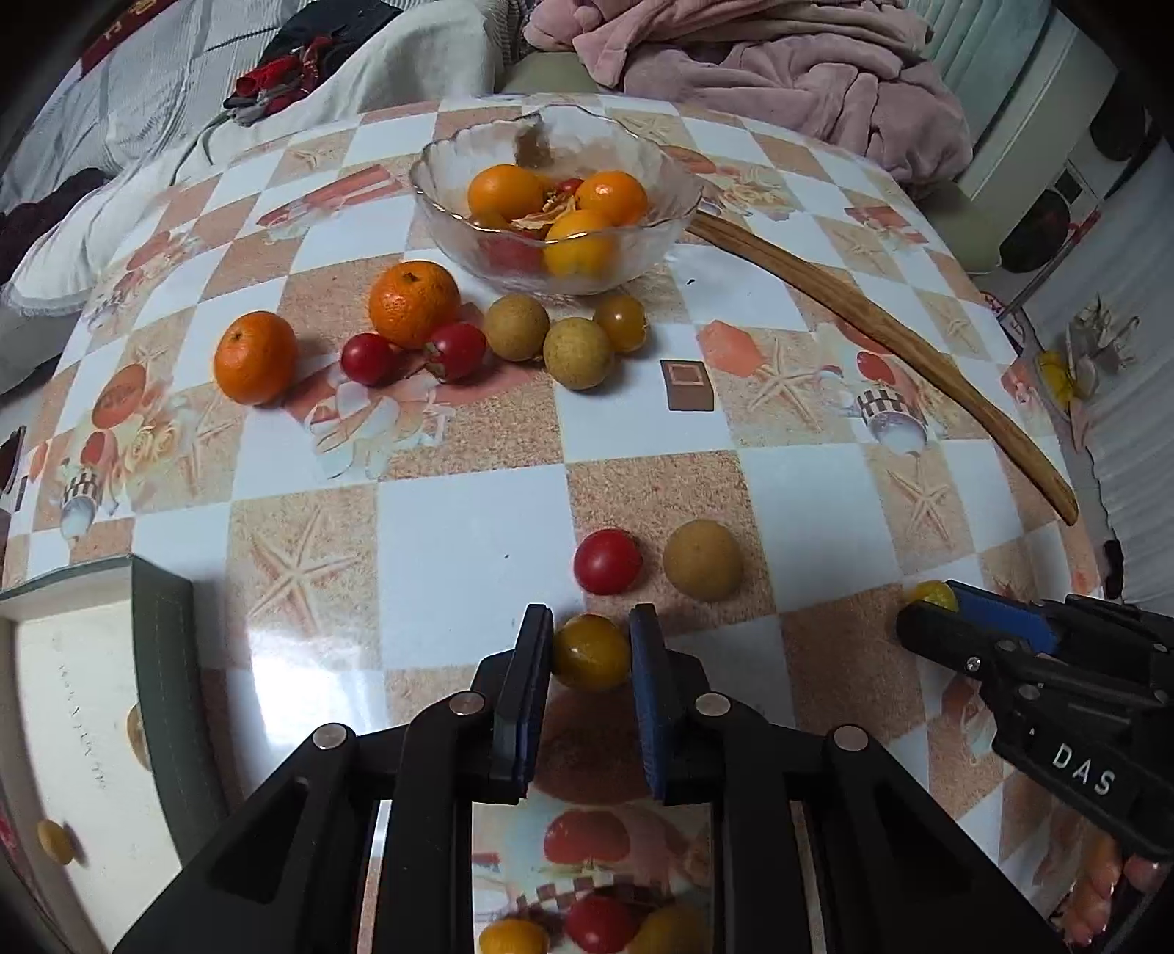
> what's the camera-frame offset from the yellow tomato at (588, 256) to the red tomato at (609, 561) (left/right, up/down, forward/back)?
Right: 0.6 cm, down: 10.7 cm and back: 1.8 cm.
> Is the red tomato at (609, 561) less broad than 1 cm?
Nope.
